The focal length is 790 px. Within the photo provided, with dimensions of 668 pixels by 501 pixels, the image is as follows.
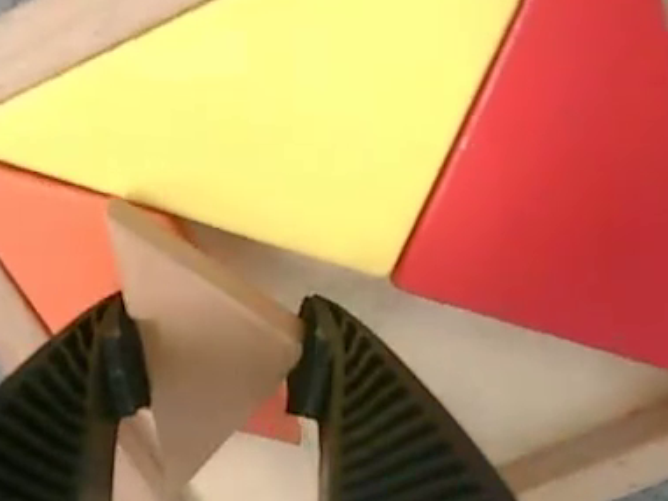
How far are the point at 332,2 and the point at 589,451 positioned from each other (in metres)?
0.099

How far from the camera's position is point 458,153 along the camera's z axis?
0.124 meters

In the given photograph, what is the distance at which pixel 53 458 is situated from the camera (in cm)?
9.1

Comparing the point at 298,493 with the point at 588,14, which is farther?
the point at 298,493

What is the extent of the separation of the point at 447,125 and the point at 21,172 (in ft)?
0.212

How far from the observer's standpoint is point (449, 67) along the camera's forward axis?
11.8 centimetres

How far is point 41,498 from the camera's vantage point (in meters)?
0.087

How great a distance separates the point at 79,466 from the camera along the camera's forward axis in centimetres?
9.2

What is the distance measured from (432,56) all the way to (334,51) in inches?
0.57

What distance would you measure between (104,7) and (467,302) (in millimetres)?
74

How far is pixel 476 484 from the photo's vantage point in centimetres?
9.2

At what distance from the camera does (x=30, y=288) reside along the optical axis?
0.123 metres

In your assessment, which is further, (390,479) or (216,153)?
(216,153)

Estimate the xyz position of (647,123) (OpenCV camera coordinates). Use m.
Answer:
(0.048, -0.020, 0.128)

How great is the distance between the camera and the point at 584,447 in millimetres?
161

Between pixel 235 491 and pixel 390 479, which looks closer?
pixel 390 479

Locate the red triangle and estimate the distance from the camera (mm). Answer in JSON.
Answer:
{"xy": [581, 181], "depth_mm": 131}

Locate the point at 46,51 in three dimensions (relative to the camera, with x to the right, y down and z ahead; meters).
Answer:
(-0.040, -0.028, 0.106)

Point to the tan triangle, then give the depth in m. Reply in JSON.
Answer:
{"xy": [193, 286], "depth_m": 0.111}
